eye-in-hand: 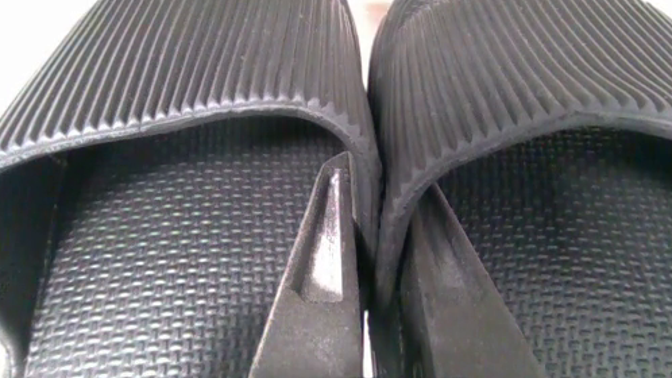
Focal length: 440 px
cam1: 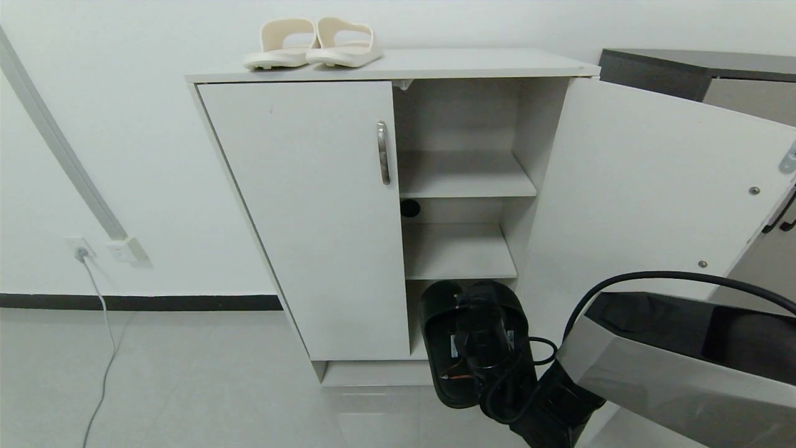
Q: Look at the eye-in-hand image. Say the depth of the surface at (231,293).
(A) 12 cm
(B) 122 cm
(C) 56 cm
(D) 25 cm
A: A
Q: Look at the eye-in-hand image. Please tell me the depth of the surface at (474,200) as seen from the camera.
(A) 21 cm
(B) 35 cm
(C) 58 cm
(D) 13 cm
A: D
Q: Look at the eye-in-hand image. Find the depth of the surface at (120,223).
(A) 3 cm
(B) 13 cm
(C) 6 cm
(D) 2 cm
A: B
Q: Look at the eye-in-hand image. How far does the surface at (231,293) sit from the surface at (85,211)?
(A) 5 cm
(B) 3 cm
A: A
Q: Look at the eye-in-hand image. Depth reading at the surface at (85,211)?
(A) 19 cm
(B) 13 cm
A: B
